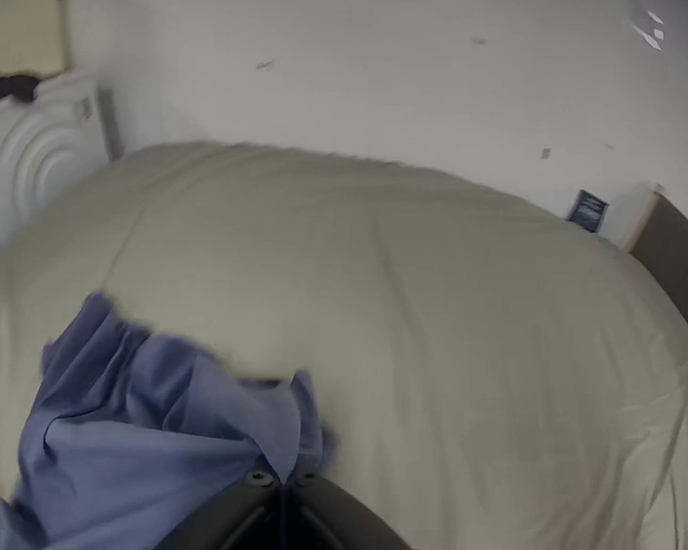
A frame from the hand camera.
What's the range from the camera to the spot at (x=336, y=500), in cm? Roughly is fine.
Relative to the camera, the spot at (x=336, y=500) sits at a depth of 7 centimeters.
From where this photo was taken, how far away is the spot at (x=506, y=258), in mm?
From the viewpoint of this photo, the spot at (x=506, y=258) is 624 millimeters away.
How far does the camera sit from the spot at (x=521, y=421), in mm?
The depth of the spot at (x=521, y=421) is 325 millimeters.
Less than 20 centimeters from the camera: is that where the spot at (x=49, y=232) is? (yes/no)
No.
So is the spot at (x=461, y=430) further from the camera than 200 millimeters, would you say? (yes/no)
Yes.
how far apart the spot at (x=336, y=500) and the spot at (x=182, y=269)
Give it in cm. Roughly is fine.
The spot at (x=182, y=269) lies at a distance from the spot at (x=336, y=500) of about 45 centimeters.
